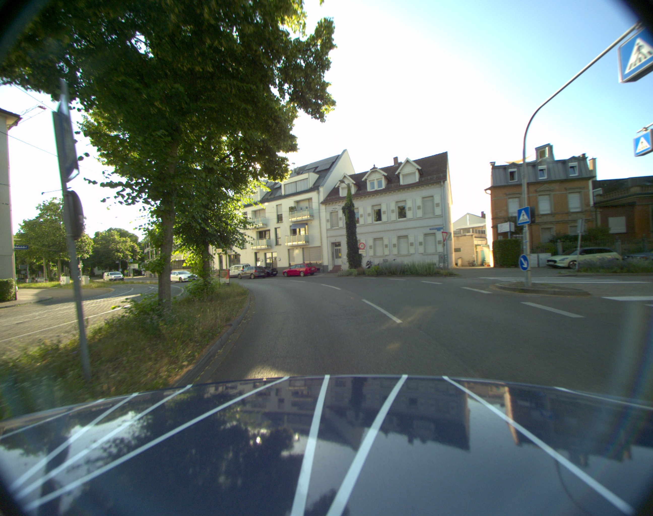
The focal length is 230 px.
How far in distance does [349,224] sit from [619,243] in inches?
829

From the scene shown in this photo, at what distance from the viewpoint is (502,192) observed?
2267 centimetres

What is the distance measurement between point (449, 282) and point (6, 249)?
29.6m

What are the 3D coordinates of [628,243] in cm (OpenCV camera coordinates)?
(2783, -155, 2120)

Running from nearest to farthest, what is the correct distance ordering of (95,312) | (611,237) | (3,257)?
(95,312) → (3,257) → (611,237)

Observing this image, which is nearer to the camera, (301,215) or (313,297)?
(313,297)

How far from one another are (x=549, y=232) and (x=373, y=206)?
55.7 feet

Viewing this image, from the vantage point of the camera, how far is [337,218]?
89.1 feet

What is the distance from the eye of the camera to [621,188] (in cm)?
2366

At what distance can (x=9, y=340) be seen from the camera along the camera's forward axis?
6.73m

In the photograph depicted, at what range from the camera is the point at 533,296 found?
734 centimetres

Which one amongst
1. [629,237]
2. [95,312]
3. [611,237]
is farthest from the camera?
[629,237]

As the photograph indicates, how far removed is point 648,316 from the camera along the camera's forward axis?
5096mm

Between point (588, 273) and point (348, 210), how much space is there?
1565 centimetres

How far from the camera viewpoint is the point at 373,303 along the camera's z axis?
785cm

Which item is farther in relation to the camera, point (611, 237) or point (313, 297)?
point (611, 237)

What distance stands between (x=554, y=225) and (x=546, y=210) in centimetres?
162

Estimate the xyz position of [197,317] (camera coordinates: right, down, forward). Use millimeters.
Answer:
(-3847, 1672, 6788)

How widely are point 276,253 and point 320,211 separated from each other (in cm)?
1131

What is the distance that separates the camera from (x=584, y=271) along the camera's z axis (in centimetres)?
1269

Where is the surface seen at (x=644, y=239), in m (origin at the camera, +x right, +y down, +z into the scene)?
(28.94, -1.90, 20.94)

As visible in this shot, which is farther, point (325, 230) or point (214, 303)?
point (325, 230)

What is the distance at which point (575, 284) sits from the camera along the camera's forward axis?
32.1ft
